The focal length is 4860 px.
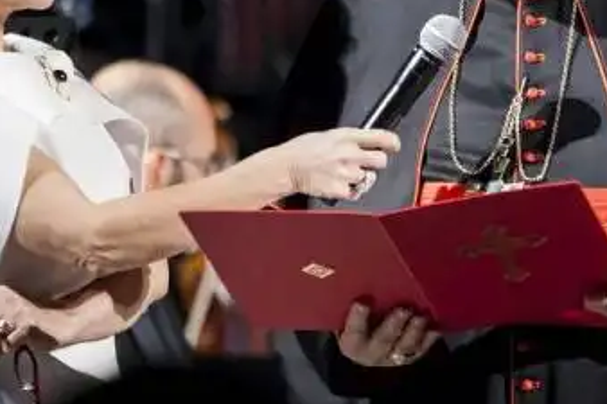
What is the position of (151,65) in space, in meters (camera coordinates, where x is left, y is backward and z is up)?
(0.35, -11.21, 0.31)

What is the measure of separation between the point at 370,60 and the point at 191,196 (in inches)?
31.6

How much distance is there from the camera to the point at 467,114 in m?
7.21

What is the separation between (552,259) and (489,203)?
0.73ft

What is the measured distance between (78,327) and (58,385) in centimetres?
11

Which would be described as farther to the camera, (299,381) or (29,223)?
(299,381)

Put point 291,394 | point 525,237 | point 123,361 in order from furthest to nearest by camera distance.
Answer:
1. point 291,394
2. point 123,361
3. point 525,237

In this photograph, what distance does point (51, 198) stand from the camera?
664 cm

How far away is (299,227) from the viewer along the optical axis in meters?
6.34

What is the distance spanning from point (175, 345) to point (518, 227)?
3.85 m

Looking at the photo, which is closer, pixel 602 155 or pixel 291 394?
pixel 602 155

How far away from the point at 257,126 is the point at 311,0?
562mm

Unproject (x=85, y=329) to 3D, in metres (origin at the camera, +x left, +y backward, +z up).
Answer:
(0.31, -6.85, -0.18)

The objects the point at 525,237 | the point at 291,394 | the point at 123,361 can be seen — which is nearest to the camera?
the point at 525,237

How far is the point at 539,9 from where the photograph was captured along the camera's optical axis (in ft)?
23.7

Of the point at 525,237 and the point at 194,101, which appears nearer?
the point at 525,237

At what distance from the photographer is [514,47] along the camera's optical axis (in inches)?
284

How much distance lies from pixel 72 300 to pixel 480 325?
0.58m

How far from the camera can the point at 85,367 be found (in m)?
7.00

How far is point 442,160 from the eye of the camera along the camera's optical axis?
7.16m

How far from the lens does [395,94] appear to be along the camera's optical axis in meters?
6.67

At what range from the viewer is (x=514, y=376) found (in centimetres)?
696

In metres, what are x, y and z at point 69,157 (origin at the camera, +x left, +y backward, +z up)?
(0.33, -6.79, 0.06)
